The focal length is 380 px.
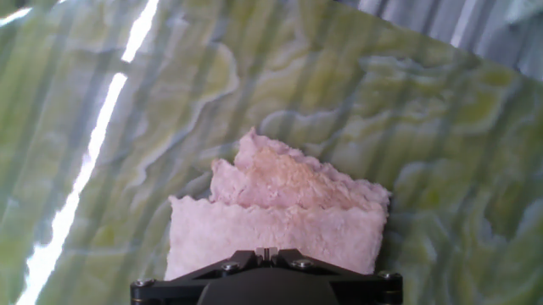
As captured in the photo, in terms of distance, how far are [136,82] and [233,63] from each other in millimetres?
82

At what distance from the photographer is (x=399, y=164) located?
0.314m

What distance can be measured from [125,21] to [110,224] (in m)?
0.169

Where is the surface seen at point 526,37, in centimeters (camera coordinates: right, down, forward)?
(20.3, -9.0, 30.8)

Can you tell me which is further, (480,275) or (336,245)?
(480,275)

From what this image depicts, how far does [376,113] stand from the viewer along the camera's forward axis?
0.313 m

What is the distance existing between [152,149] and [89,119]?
0.190ft

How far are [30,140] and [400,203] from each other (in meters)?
0.312

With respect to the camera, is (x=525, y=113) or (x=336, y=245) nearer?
(x=336, y=245)

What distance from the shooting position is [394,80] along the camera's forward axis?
312 millimetres

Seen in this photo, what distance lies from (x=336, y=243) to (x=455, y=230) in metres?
0.104

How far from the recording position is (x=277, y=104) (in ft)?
1.035

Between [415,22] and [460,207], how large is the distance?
0.154 m

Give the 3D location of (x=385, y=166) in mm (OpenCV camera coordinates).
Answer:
(92, 14, 314)

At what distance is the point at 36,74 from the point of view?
12.59 inches

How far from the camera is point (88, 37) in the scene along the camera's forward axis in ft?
1.041

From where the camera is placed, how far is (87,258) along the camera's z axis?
0.325 m

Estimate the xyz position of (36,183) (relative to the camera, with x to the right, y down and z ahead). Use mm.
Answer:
(-200, 29, 323)

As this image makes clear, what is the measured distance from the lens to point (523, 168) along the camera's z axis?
1.018 feet

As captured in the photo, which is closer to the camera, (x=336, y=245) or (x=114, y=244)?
(x=336, y=245)

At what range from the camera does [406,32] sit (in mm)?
310
